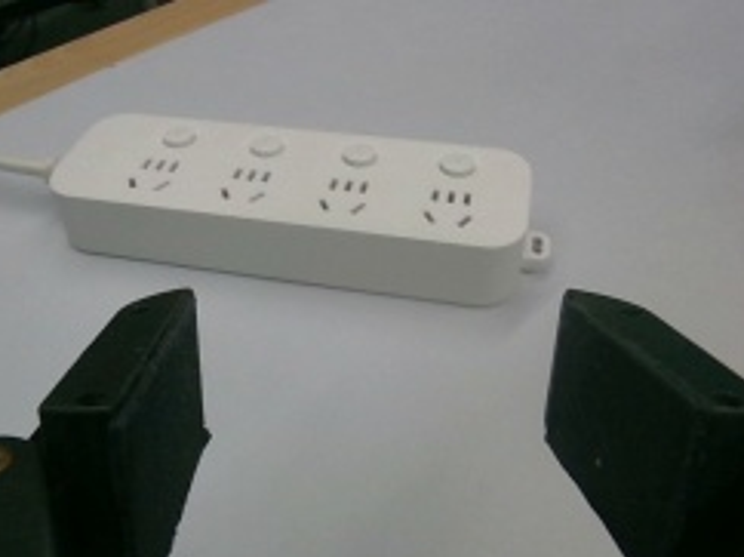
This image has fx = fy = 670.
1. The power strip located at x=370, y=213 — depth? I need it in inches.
10.4 in
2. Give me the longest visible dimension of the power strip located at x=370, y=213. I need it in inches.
7.9 in
